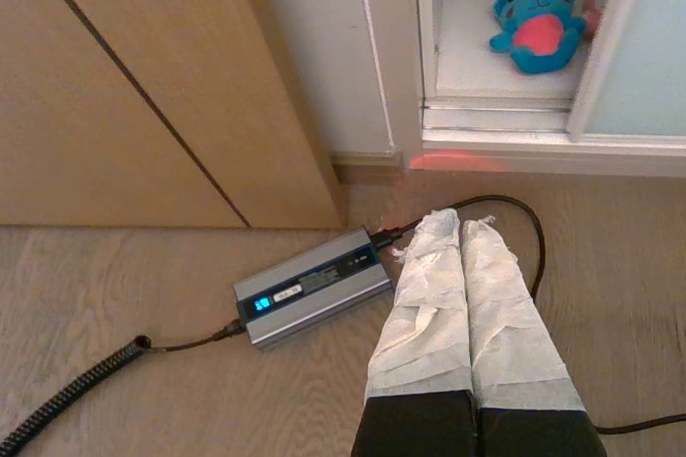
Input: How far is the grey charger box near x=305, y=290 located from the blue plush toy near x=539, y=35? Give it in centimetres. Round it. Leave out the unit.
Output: 55
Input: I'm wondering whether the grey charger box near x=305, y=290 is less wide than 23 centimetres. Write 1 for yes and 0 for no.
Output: 1
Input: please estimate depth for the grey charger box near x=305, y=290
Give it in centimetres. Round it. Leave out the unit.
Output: 75
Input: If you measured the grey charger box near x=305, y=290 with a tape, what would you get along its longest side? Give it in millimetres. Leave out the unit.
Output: 226
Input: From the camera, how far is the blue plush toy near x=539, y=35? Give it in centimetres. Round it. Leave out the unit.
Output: 79
